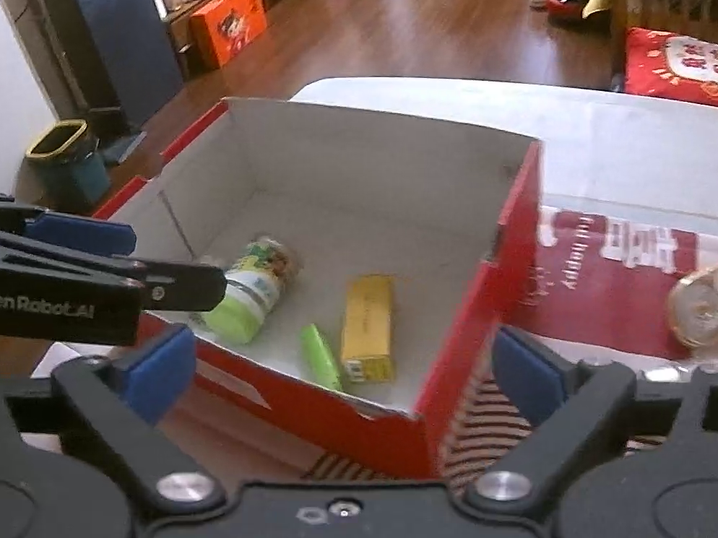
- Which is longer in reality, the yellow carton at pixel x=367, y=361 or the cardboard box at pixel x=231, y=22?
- the cardboard box
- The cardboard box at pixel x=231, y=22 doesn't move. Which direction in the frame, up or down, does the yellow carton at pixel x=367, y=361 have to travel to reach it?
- up
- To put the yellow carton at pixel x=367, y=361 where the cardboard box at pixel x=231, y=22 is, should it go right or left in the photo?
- left
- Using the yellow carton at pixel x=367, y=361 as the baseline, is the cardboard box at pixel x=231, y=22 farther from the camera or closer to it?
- farther
